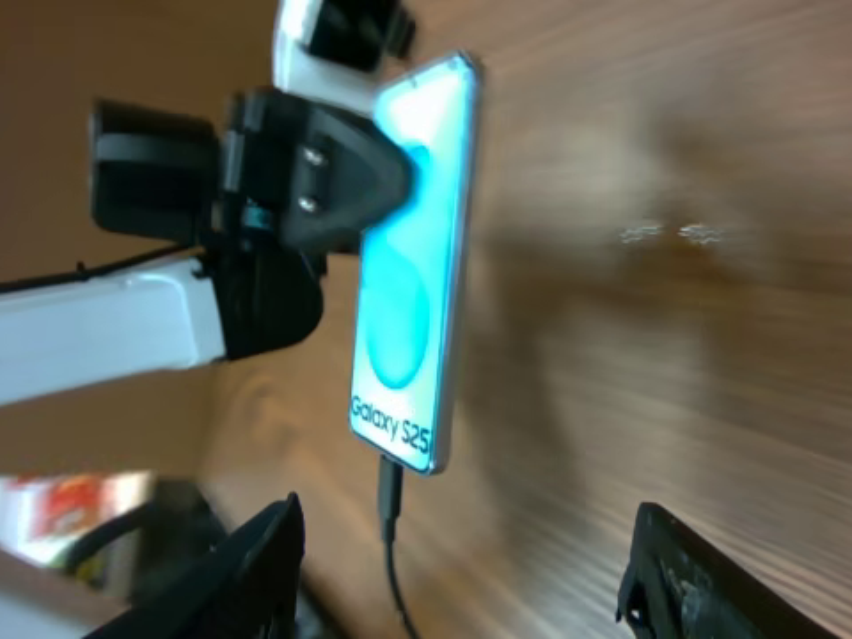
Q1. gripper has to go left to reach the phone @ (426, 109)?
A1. Yes.

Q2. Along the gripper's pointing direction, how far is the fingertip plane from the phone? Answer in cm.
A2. 14.3 cm.

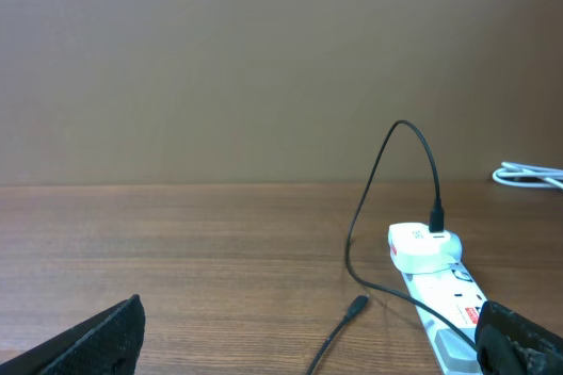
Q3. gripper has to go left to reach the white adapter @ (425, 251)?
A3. No.

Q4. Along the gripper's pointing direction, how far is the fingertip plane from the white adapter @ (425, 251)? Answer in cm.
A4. 21.4 cm.

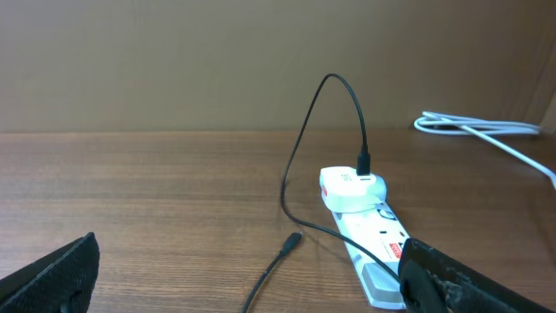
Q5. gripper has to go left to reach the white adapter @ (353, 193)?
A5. No.

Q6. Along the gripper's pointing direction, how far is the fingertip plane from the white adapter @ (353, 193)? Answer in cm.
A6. 21.4 cm.

